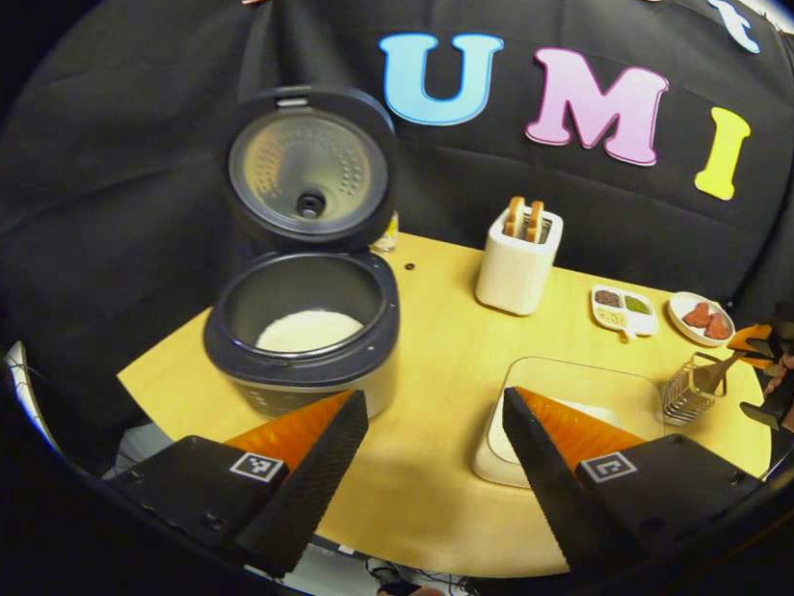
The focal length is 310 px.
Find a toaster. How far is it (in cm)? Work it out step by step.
Location: (515, 260)
Edges: (485, 248), (550, 269)
Span in the image = √((550 - 485)² + (269 - 248)²) = 68 px
Actual span ≈ 12.4 cm
Depth = focal length × actual span / span in the image = 310 × 12.4 / 68 = 56.5 cm
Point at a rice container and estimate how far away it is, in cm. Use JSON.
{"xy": [580, 384], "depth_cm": 34.4}
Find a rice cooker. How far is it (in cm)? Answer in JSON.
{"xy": [306, 340], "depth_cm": 38.0}
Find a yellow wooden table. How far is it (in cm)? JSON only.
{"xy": [436, 471], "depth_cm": 27.5}
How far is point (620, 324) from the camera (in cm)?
53.5
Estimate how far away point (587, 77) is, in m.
0.584
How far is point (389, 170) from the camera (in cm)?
34.2
